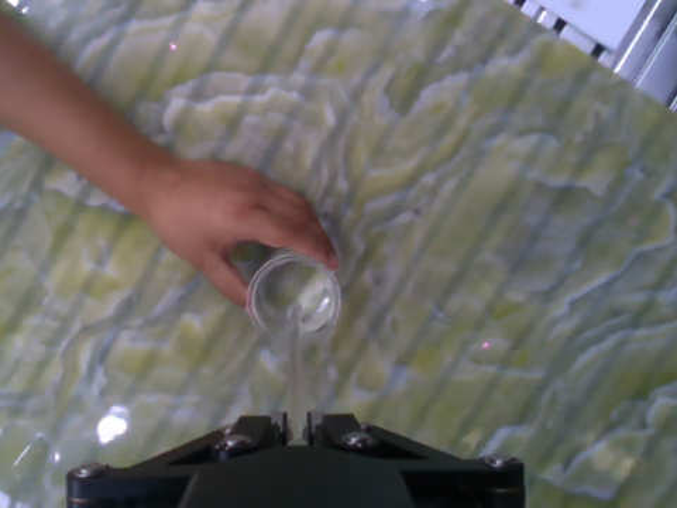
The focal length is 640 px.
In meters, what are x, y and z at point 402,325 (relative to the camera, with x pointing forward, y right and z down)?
(0.574, 0.057, 0.064)

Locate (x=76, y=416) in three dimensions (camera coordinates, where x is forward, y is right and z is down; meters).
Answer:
(0.565, -0.235, 0.146)

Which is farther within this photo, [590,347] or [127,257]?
[590,347]

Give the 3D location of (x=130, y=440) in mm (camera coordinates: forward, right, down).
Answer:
(571, -188, 169)

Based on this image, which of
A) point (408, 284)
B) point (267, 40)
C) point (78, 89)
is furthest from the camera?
point (408, 284)

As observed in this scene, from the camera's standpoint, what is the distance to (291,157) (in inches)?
21.60

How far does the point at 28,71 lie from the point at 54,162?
10.0cm

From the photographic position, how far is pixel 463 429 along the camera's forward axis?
590mm

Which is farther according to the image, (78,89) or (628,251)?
(628,251)

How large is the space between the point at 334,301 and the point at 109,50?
285mm

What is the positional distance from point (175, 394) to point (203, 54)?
299 mm

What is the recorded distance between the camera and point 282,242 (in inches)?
19.04

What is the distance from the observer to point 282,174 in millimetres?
550

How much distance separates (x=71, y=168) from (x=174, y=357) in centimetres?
18.7

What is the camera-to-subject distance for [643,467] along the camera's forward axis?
0.606 metres

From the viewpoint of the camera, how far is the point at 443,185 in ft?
1.839

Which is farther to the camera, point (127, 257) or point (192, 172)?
point (127, 257)

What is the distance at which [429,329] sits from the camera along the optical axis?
1.891ft

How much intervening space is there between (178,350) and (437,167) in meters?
0.281

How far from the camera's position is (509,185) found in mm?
564

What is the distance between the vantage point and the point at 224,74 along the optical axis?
21.11 inches

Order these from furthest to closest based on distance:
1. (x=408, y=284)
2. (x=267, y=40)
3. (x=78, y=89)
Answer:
1. (x=408, y=284)
2. (x=267, y=40)
3. (x=78, y=89)

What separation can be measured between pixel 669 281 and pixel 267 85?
39.5 cm
